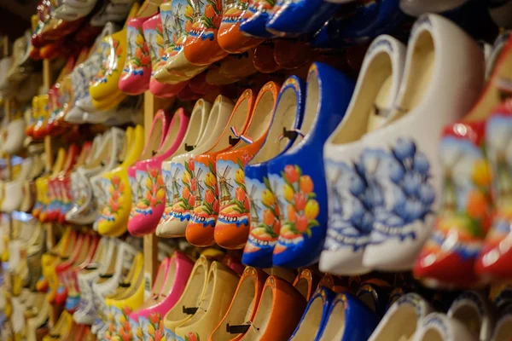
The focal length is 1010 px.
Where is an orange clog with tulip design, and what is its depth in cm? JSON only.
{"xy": [235, 172], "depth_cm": 146.2}
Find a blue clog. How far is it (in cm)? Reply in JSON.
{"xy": [307, 170], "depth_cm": 121.1}
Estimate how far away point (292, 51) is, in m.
1.440
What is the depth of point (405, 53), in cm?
112.6
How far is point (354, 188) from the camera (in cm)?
107.8
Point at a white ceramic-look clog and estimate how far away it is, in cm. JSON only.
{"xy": [417, 140], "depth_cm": 100.1}
